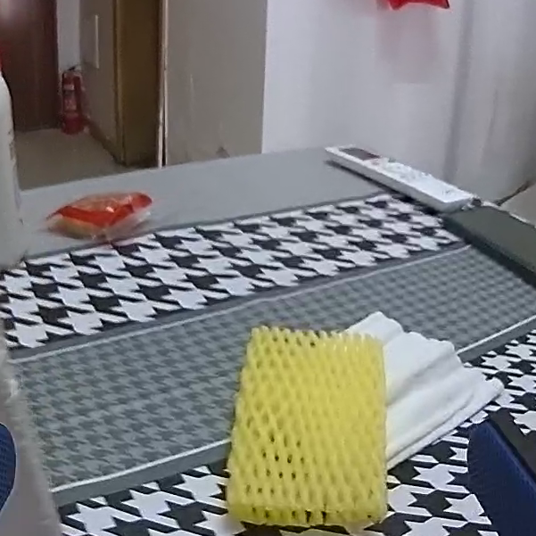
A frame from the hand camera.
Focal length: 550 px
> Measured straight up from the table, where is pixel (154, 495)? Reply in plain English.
It's 0.0 centimetres up.
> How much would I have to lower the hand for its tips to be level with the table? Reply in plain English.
I'd estimate 10.4 centimetres.
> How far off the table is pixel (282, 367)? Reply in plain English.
It's 2.6 centimetres up.
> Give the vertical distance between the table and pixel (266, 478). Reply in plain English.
Its height is 1.9 centimetres.
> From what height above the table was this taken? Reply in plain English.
The camera is at 19.6 centimetres.
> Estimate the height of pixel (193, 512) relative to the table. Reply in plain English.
Its height is 0.0 centimetres.
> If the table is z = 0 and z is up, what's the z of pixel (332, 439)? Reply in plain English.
Its height is 2.1 centimetres.
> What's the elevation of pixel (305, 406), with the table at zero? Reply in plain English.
Its height is 2.3 centimetres.
